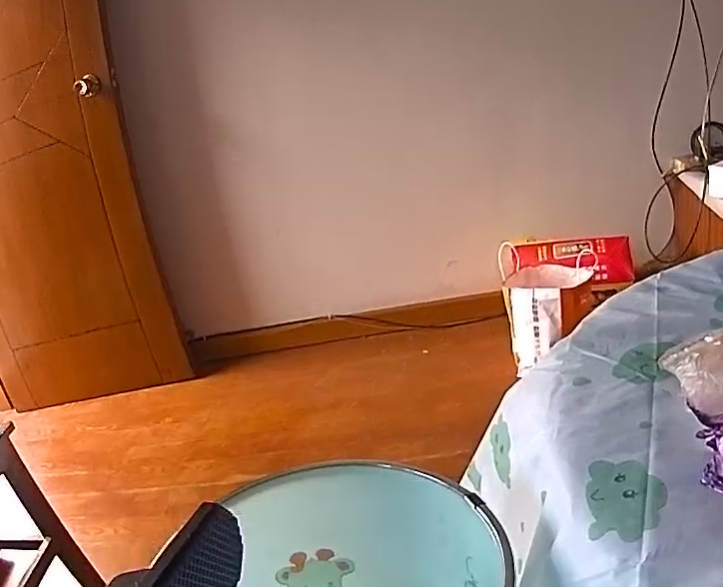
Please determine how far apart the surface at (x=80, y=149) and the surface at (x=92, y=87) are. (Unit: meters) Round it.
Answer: 0.2
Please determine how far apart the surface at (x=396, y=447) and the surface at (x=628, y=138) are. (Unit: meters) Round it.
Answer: 1.1
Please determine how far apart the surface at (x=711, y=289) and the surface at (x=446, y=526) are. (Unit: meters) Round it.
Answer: 0.3
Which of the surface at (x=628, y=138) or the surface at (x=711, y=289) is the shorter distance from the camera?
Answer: surface at (x=711, y=289)
